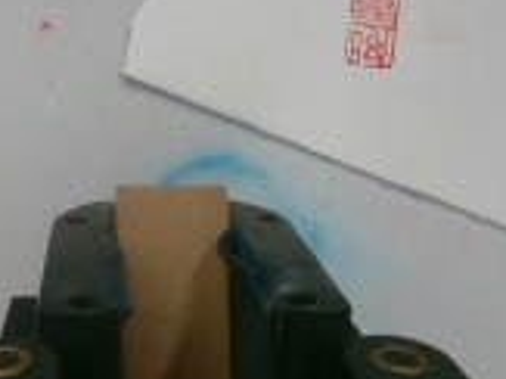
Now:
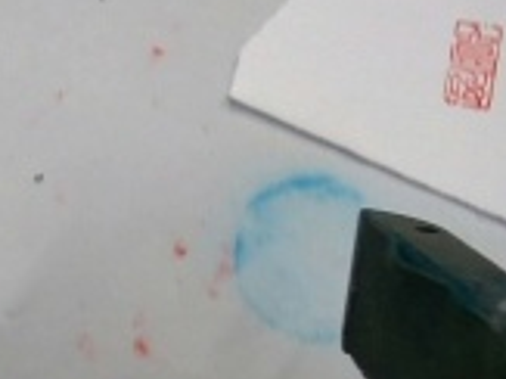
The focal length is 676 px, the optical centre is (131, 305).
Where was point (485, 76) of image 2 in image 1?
[386, 30]
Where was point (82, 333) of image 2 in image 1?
out of view
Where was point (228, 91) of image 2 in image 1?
[122, 67]
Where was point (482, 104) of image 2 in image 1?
[384, 62]
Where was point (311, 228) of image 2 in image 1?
hidden
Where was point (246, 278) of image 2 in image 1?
hidden
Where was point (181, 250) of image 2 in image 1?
hidden
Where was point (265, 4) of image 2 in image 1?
out of view
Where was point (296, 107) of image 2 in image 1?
[195, 80]
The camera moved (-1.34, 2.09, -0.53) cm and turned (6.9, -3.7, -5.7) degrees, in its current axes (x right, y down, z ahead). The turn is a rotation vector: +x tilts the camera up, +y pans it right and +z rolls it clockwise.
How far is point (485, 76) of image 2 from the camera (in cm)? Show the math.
Same point in image 1: (386, 30)
Lens distortion: small
Corrected for the turn = (386, 30) rotated by (-6.9, 3.7, 5.7) degrees = (448, 143)
Disparity in y = 143 - 76 = 67 px
Pixels from centre = 143 - 305 = -162 px
Depth = (focal length · move down - pixels from centre · move ahead) / disparity = (676 · 2.09 - (-162) · (-0.53)) / 67 = (1412.84 - 85.86) / 67 = 1326.98 / 67 = 19.8 cm
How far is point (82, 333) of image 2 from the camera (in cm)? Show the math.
Same point in image 1: out of view, so can't triangulate
Depth by eye ≈ 17.6 cm
